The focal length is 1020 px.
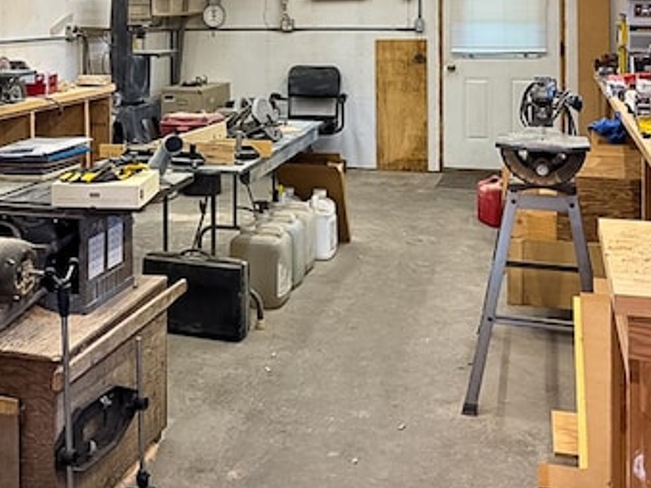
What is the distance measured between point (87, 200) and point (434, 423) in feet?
5.42

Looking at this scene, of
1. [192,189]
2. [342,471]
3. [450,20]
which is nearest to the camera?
[342,471]

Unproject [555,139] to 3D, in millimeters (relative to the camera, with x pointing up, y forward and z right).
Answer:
(407, 4066, 890)

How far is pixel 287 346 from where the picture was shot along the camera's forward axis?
186 inches

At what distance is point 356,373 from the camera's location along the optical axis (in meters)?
4.37

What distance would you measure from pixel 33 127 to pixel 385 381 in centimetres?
318

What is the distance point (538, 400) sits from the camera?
13.4 feet

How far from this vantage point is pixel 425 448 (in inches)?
142

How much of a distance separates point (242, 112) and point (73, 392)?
357 cm

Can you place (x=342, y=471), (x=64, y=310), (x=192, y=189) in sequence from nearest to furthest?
1. (x=64, y=310)
2. (x=342, y=471)
3. (x=192, y=189)

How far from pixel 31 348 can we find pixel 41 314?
298 millimetres

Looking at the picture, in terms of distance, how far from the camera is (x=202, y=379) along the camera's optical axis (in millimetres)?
4270

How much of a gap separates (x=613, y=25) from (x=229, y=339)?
227 inches

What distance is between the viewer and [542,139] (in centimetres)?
406

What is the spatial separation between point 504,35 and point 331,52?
161 cm

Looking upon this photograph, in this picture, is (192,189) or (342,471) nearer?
(342,471)

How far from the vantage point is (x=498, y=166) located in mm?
9628

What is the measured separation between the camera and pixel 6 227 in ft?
10.2

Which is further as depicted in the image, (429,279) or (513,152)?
(429,279)

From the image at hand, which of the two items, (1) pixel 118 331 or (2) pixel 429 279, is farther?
(2) pixel 429 279

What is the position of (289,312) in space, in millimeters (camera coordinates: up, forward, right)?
(-350, 5250, -190)

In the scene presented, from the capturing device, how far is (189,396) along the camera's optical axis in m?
4.07

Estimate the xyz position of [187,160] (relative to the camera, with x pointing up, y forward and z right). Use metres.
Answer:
(0.40, 4.82, -0.66)
